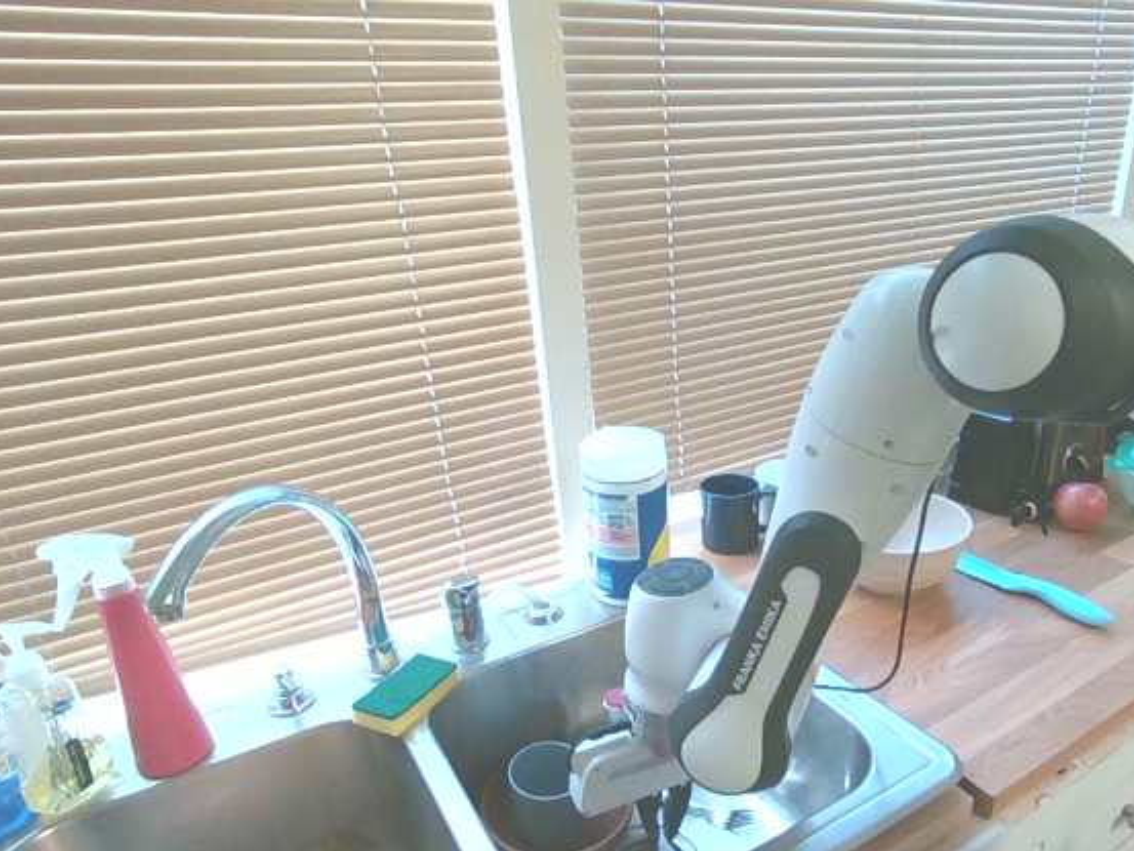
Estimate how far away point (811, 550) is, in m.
0.53
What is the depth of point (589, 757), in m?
0.76
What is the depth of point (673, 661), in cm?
70.5
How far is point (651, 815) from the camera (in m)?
0.83
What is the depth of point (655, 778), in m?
0.80
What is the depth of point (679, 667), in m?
0.71
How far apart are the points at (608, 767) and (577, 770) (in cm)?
3.0
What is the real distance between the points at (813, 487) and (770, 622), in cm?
9.7
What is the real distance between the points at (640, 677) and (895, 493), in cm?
31.2
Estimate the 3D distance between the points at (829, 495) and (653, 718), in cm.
23.2
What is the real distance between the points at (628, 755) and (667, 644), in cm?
13.9
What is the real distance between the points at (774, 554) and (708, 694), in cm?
12.3
